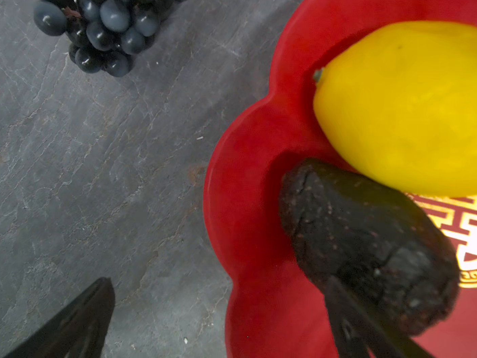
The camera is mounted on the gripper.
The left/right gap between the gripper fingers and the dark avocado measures 5.6 cm to the right.
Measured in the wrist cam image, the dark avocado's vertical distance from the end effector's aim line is 1.8 cm up.
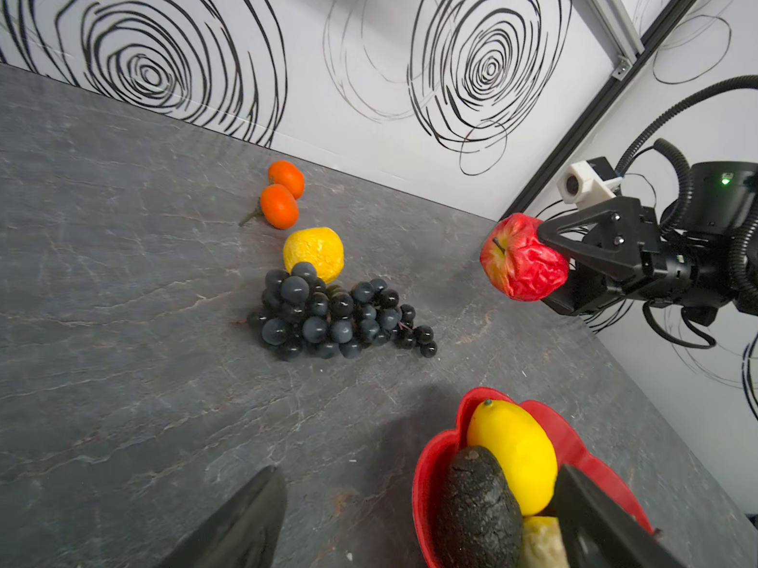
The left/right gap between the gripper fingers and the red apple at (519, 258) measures 8.2 cm to the right.
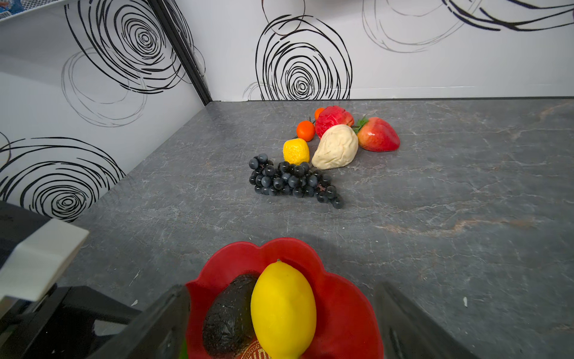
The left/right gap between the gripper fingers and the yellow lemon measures 0.2 cm to the right.
